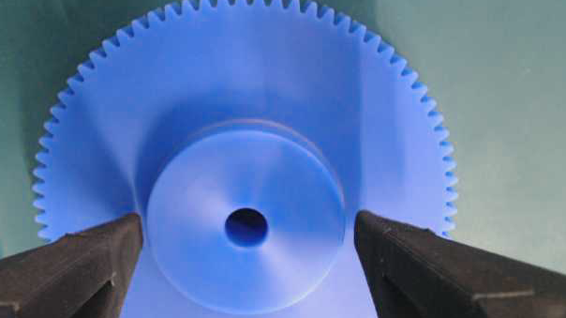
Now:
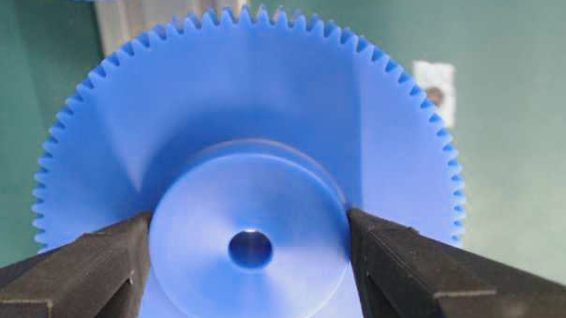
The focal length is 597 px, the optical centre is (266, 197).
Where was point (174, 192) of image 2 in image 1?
moved
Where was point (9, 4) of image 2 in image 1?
out of view
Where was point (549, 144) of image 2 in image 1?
hidden
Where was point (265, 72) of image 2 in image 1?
out of view
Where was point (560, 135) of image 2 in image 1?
hidden
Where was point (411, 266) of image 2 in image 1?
on the gripper
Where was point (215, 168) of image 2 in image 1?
moved
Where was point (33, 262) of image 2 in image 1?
on the gripper
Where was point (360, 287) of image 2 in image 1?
moved
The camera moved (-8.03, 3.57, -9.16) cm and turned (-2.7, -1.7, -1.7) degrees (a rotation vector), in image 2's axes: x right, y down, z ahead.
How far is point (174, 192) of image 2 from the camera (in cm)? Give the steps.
Match in image 1: it moved, so can't triangulate
Depth ≈ 15.2 cm
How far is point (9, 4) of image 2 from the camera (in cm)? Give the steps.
Match in image 1: out of view, so can't triangulate
Depth ≈ 26.5 cm
